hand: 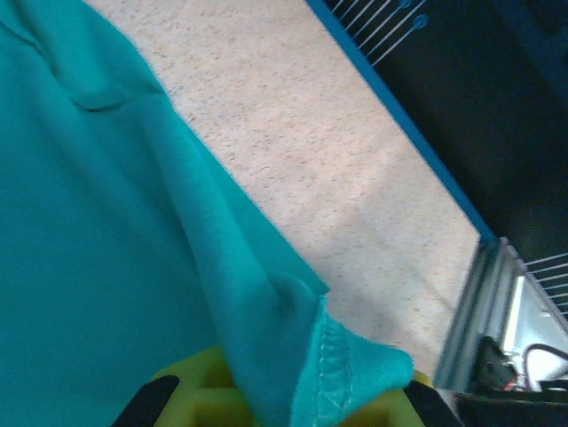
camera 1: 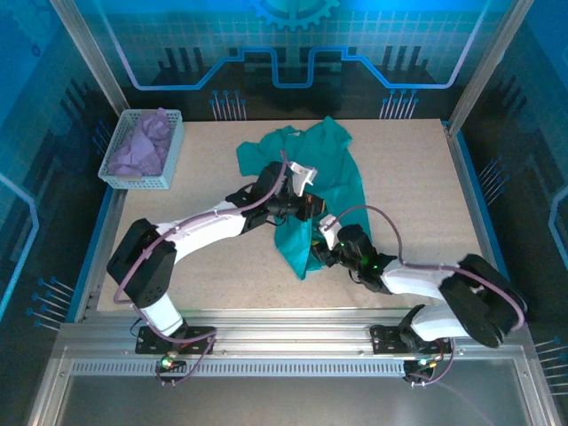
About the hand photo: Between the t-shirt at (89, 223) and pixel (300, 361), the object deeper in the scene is the t-shirt at (89, 223).
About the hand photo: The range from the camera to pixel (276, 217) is 0.327 m.
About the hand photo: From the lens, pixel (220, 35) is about 0.380 m away.
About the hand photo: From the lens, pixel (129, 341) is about 0.216 m away.
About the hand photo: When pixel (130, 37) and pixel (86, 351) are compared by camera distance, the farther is pixel (130, 37).
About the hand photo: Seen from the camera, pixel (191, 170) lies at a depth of 0.238 m.
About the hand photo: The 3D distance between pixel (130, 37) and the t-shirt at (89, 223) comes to 0.187 m.
